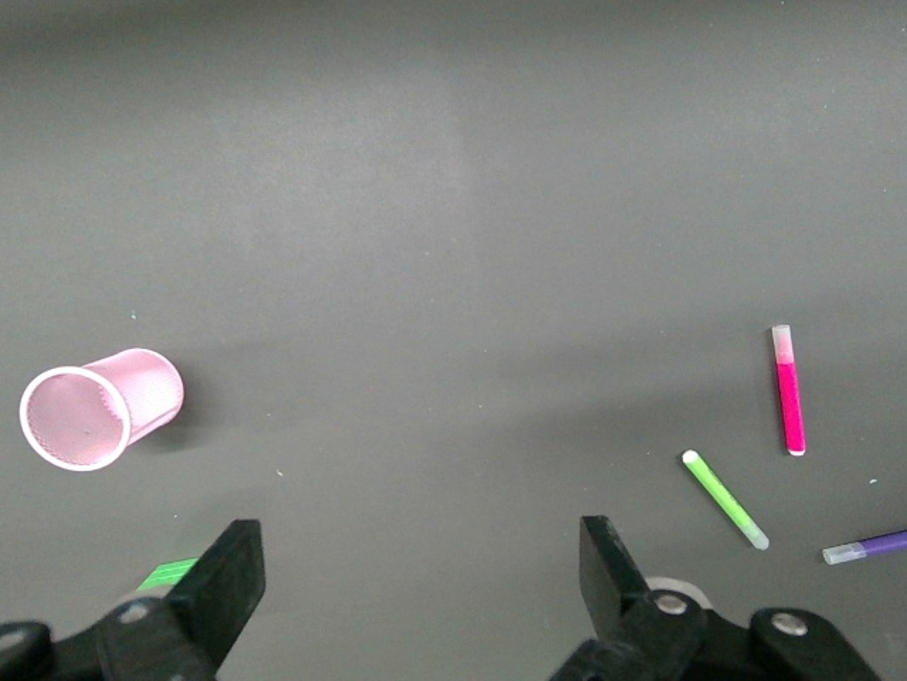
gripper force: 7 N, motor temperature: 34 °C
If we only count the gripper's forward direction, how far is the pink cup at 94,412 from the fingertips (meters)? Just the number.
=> 0.310
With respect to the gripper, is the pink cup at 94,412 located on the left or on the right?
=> left
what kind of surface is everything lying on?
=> a plain dark grey surface
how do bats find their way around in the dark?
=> many bats use echolocation, making high-pitched calls and listening for the echoes.
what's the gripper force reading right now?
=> 7 N
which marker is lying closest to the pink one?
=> the green one
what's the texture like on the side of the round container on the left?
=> it looks like a fine mesh with lots of tiny holes.
